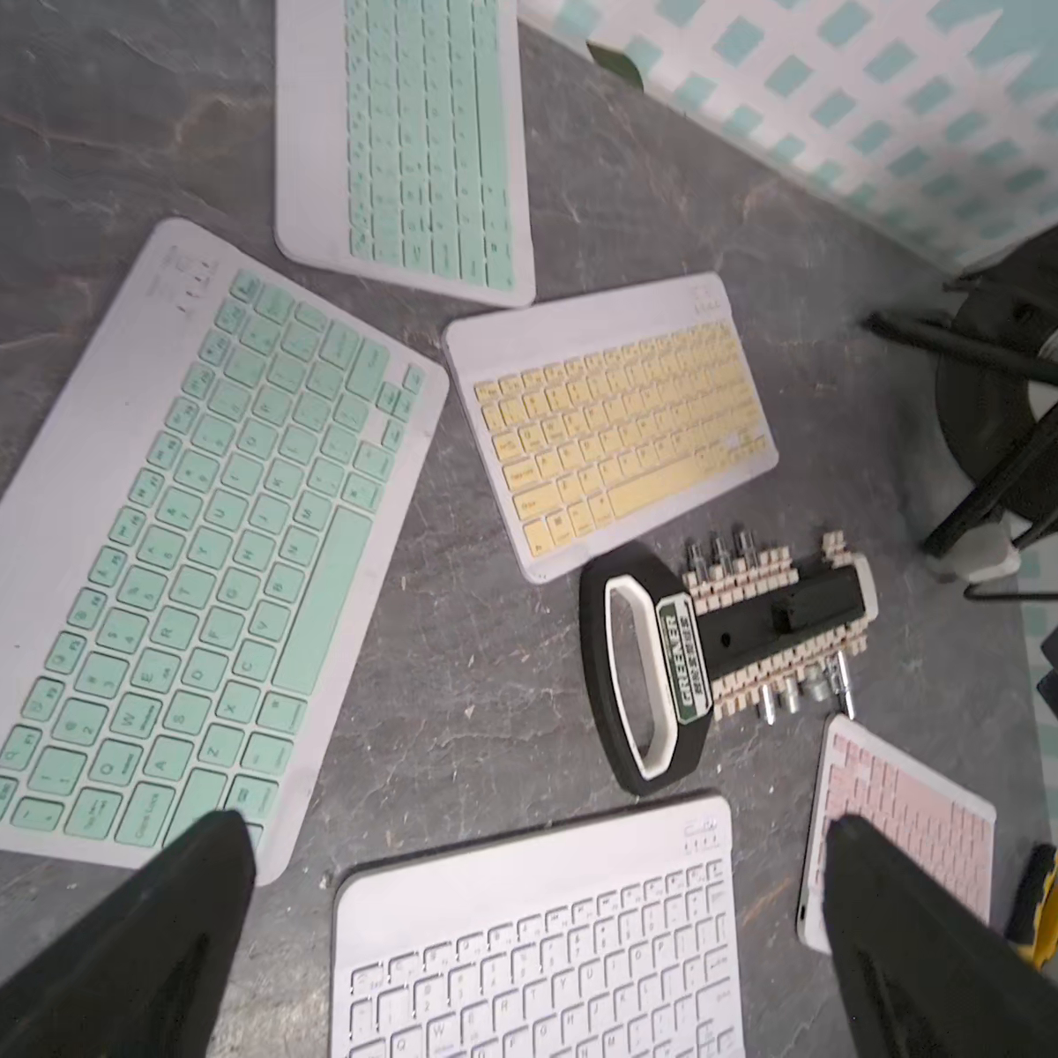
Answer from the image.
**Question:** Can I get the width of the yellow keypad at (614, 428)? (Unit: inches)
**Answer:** ~3.9 in.

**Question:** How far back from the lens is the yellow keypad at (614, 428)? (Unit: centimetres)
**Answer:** ~38.5 cm.

